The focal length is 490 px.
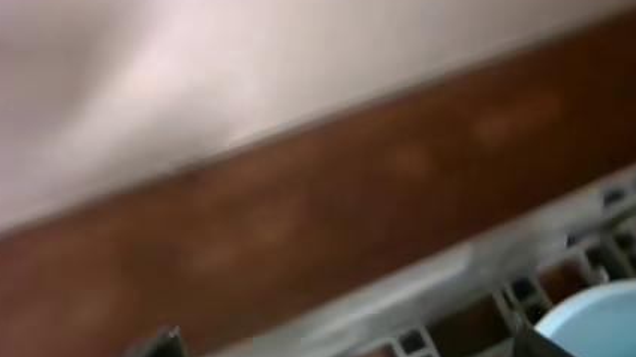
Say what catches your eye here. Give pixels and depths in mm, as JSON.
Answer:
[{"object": "rack", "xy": [439, 354], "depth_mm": 249}]

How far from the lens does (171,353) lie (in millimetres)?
90

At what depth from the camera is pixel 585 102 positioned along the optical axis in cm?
32.0

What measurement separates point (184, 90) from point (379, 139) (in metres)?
0.127

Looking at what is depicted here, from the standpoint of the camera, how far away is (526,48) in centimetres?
34.0

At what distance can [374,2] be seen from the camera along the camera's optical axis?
0.246 metres

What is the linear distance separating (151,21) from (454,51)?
19.3 cm

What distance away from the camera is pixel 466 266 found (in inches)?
7.11

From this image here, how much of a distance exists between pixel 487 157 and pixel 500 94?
1.98 inches

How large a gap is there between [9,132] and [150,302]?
115 mm

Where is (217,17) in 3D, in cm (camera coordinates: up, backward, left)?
(7.2, -21.7, 4.4)

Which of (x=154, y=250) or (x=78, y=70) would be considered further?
(x=154, y=250)

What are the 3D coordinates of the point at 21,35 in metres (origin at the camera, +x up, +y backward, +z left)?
(0.055, -0.190, 0.113)

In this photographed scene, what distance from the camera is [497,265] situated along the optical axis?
205 millimetres

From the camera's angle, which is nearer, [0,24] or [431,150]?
[0,24]

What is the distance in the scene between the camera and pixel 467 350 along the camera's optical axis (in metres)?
0.250

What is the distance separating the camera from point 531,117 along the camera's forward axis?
0.317 meters

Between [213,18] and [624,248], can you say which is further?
[624,248]
